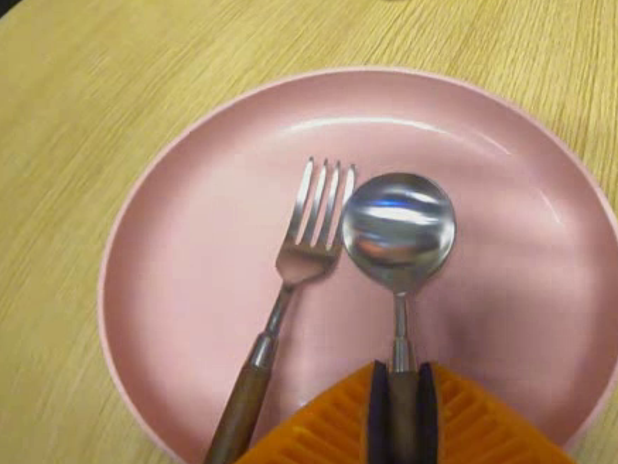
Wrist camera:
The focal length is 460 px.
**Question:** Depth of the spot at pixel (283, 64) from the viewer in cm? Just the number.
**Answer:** 25.4

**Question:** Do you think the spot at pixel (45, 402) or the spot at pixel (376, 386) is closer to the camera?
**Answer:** spot at pixel (376, 386)

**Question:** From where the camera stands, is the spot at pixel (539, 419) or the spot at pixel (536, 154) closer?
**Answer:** spot at pixel (539, 419)

